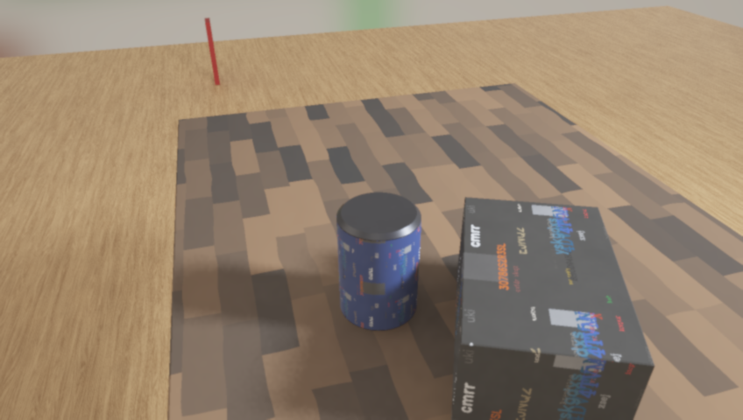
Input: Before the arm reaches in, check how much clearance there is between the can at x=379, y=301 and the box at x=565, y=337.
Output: Approx. 3.7 centimeters.
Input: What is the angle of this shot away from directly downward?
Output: Approx. 57°.
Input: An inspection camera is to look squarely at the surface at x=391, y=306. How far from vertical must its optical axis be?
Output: Approx. 90°.
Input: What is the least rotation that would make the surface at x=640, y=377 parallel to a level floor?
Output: Approx. 90°.
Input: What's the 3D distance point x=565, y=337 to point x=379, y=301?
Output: Approx. 16.3 centimeters.
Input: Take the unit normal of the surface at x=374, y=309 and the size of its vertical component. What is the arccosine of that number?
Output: Approx. 90°.
